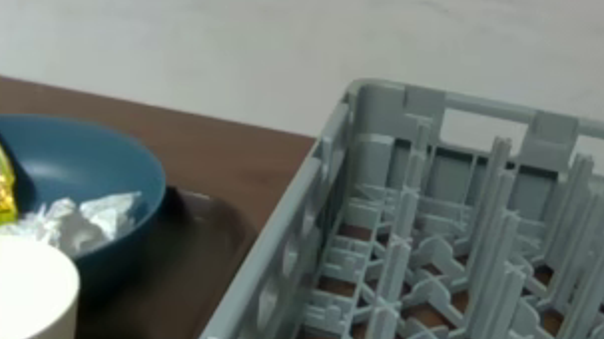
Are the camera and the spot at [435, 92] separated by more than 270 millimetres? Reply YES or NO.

YES

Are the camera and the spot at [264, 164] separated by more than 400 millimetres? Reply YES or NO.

YES

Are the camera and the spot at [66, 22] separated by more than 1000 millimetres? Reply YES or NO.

NO

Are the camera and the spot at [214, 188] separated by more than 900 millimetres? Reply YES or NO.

NO

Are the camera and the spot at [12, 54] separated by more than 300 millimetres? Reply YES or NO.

YES

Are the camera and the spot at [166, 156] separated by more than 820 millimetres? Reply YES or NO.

NO

